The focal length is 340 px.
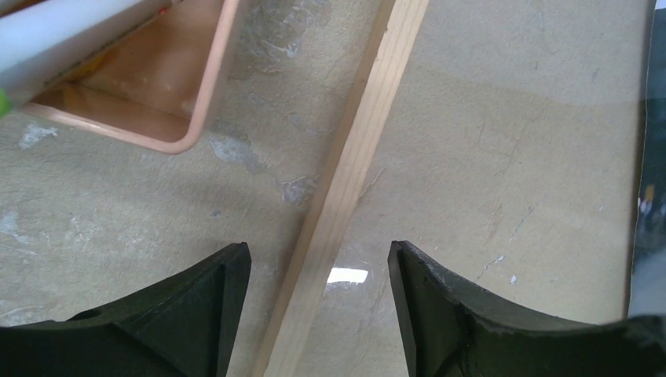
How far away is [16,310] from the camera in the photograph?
141mm

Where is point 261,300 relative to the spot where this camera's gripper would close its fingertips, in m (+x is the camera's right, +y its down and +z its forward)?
(-0.031, 0.031, 0.024)

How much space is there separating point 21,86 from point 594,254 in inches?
11.96

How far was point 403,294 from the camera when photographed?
0.438 feet

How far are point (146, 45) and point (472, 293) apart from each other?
14.6 cm

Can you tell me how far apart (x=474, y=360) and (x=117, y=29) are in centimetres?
9.7

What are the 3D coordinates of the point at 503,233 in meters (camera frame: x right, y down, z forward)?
(0.103, 0.026, 0.209)

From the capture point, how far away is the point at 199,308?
0.095 metres

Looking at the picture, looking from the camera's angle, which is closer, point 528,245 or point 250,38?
point 250,38

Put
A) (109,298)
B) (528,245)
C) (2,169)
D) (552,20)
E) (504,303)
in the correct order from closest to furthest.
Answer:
(504,303) < (2,169) < (109,298) < (552,20) < (528,245)

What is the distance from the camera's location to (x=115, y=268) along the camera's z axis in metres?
0.149

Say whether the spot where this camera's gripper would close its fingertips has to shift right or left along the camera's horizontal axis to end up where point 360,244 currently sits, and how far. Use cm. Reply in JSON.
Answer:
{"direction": "right", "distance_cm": 2.0}

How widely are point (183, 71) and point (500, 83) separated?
16.1 cm

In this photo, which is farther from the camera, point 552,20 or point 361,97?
point 552,20

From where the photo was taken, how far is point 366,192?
176mm

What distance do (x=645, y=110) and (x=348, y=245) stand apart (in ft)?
0.710

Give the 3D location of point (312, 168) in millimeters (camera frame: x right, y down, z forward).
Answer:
(-12, -11, 165)

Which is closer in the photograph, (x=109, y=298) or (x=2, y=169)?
(x=2, y=169)

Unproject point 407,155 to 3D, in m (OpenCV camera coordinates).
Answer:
(0.036, -0.019, 0.178)

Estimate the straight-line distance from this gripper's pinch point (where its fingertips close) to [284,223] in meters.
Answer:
0.028

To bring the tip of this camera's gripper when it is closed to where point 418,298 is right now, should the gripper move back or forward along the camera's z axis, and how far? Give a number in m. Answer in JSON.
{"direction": "back", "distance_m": 0.040}

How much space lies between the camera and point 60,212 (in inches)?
5.43

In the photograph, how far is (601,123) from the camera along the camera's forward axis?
8.36 inches

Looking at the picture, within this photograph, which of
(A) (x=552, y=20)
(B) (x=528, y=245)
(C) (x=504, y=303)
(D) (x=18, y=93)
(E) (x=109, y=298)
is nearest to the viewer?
(D) (x=18, y=93)

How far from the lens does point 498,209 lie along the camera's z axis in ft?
0.670

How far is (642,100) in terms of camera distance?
8.54 inches

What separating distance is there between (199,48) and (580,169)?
0.232 meters
